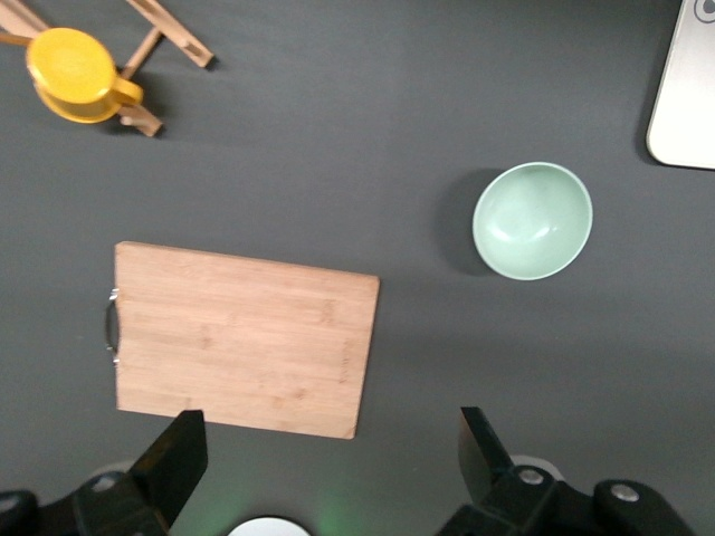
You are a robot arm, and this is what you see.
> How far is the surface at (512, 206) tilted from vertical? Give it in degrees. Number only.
89
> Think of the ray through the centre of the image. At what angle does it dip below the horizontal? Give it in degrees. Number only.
76
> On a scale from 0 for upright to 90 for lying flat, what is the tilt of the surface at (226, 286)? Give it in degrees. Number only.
90
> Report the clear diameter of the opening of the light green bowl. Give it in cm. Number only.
12.3
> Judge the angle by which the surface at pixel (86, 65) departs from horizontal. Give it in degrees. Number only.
27
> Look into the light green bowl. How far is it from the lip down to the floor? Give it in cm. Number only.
4.5
